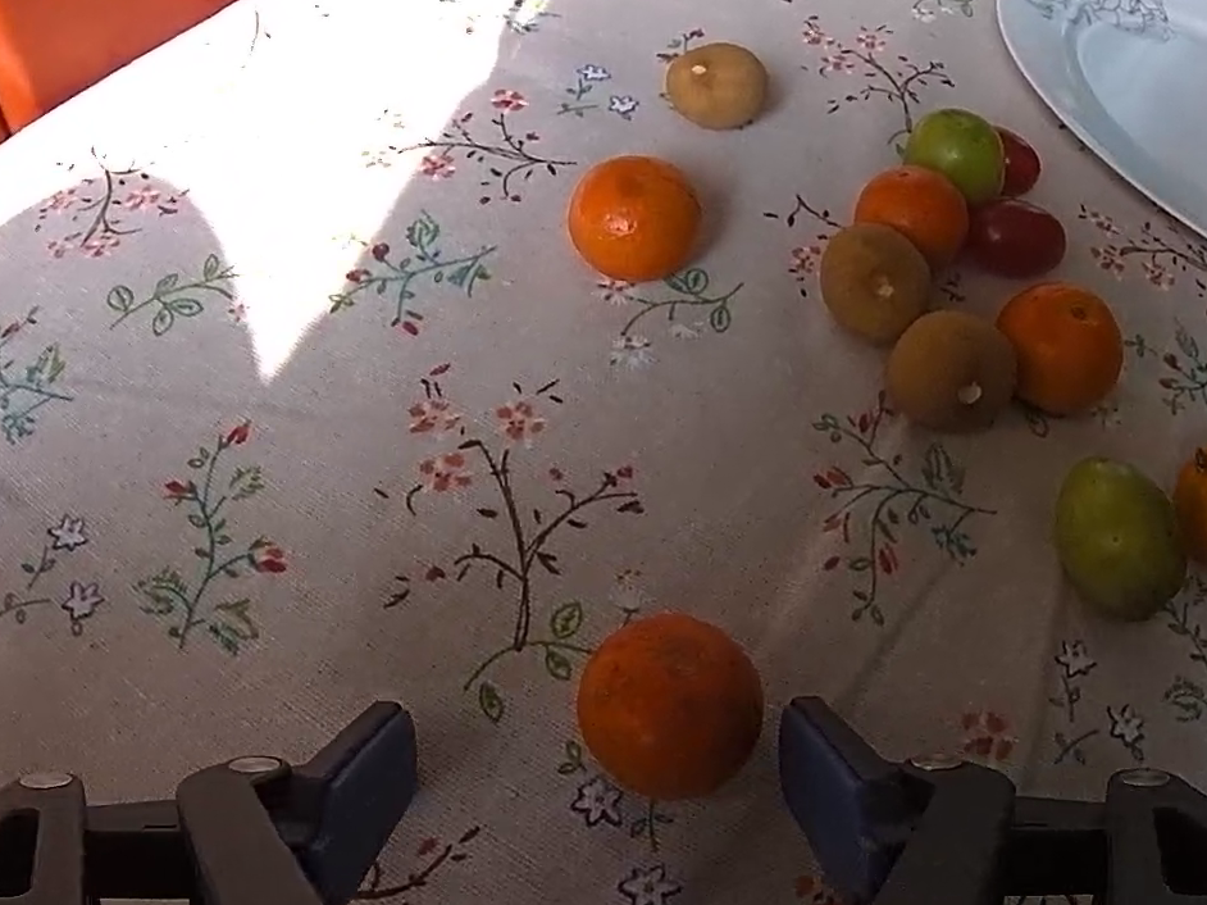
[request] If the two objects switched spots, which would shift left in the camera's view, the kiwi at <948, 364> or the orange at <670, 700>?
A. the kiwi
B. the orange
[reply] A. the kiwi
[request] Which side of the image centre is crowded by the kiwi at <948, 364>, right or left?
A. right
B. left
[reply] A. right
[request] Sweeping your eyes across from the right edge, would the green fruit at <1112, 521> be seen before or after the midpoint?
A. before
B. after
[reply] A. before
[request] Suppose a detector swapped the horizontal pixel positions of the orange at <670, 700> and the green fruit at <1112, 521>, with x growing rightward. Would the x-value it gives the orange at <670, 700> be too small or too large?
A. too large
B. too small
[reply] A. too large
